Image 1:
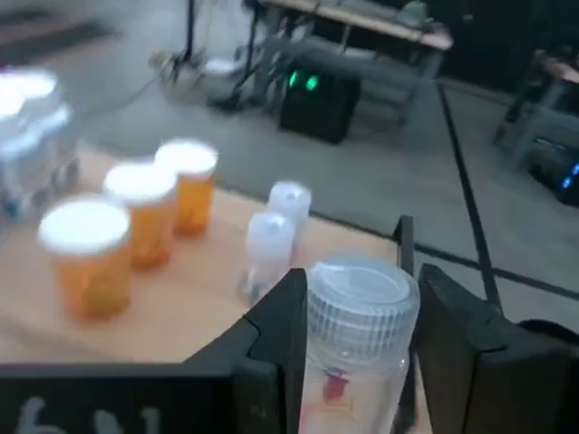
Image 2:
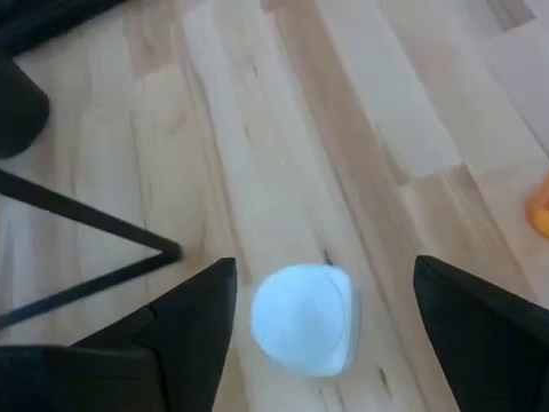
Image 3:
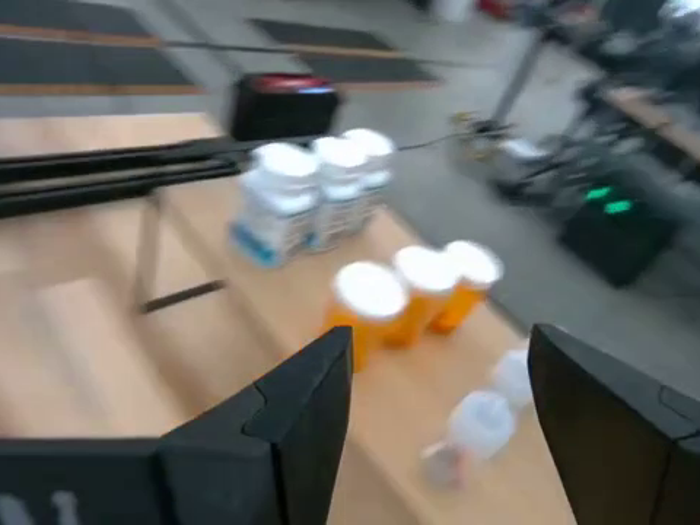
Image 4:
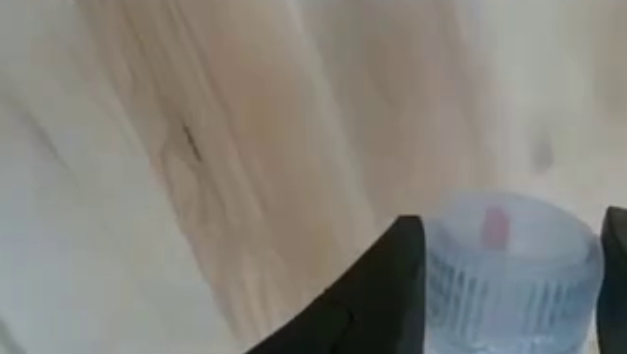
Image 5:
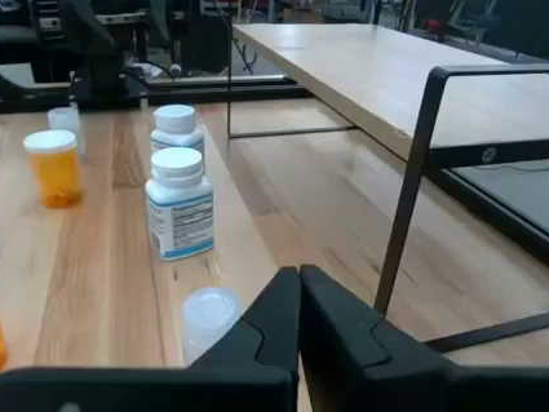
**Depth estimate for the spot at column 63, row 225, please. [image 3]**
54 centimetres

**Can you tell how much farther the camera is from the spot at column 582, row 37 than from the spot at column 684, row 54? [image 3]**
33 centimetres

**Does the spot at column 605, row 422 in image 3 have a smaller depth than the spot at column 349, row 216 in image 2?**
yep

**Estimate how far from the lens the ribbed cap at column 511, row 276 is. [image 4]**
9 centimetres

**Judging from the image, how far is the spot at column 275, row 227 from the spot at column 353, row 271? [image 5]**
9 centimetres

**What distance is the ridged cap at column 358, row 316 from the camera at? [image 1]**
9 centimetres

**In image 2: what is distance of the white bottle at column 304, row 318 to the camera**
14 centimetres

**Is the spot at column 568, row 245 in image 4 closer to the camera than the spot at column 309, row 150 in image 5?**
yep

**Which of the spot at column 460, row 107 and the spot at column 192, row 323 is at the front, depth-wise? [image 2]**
the spot at column 192, row 323

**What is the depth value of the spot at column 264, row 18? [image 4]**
14 centimetres

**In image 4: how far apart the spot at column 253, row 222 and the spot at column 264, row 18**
5 centimetres

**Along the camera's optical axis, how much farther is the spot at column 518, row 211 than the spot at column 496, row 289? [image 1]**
57 centimetres

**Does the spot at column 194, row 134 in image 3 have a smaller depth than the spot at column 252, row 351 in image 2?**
nope

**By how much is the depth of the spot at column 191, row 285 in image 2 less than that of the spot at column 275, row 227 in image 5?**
31 centimetres

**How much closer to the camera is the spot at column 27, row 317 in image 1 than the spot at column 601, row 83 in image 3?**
193 centimetres

